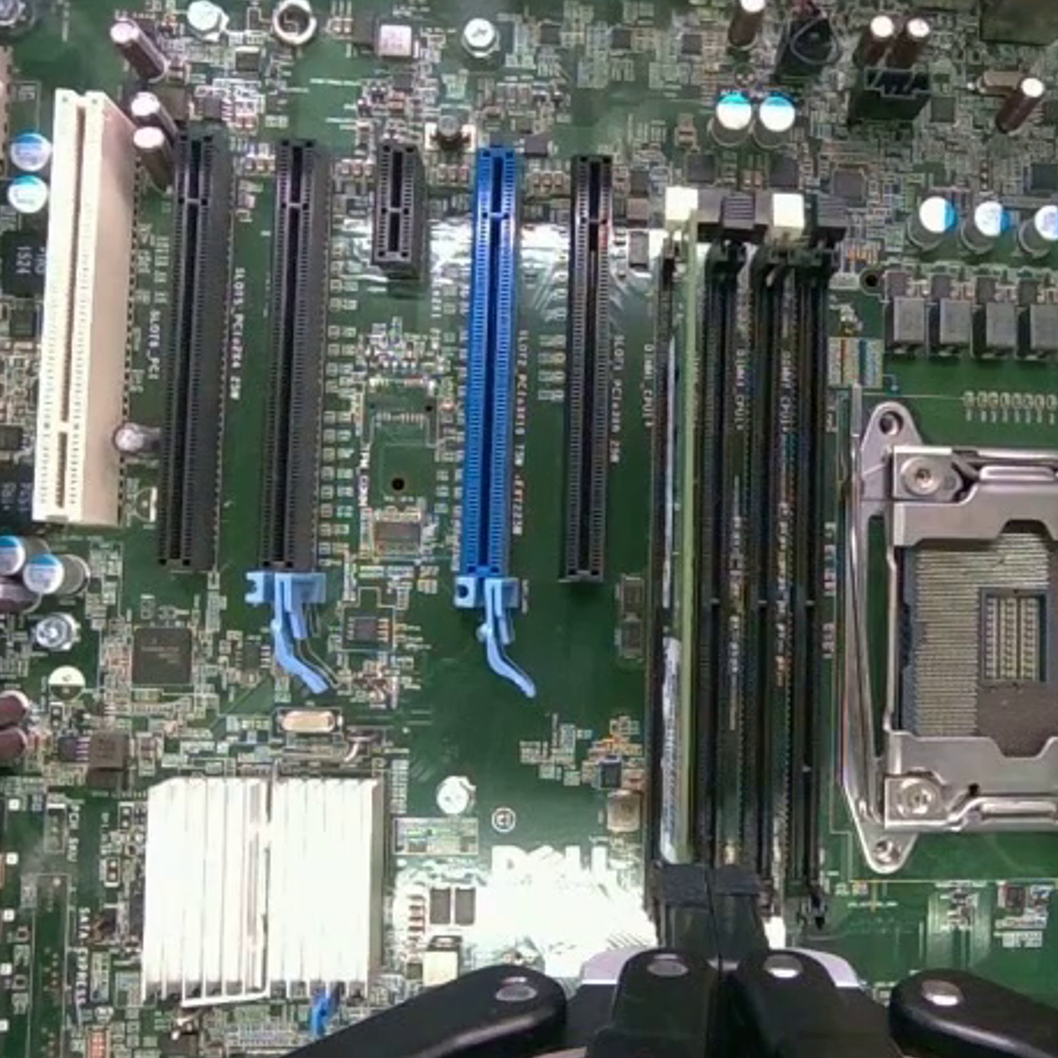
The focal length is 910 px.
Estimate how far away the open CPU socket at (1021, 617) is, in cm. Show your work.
Actual span ≈ 8.4 cm
Edge pixels: (1021, 451), (1021, 830)
Span in pixels = 830 - 451 = 379 px
Depth = focal length × actual span / span in pixels = 910 × 8.4 / 379 = 20.2 cm
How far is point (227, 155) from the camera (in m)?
0.193
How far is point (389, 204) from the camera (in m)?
0.190
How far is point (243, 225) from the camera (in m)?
0.195
